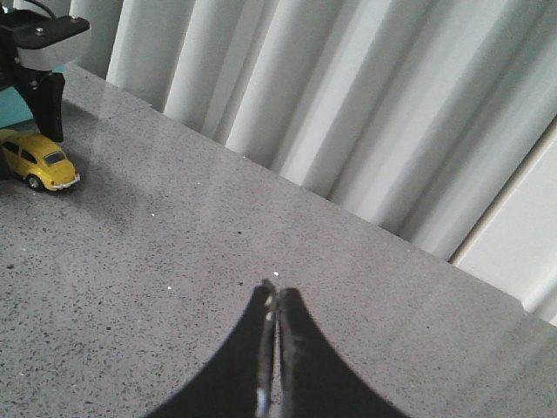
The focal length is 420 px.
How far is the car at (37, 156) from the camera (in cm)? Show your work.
Real size ≈ 4.7 cm
Edge pixels: (21, 176), (51, 140)
Apparent size = √((51 − 21)² + (176 − 140)²) = 47 px
Distance from the camera = focal length × real size / apparent size = 420 × 4.7 / 47 = 42.0 cm
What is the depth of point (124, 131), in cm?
62.5
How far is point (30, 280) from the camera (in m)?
0.35
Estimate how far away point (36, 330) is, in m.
0.31
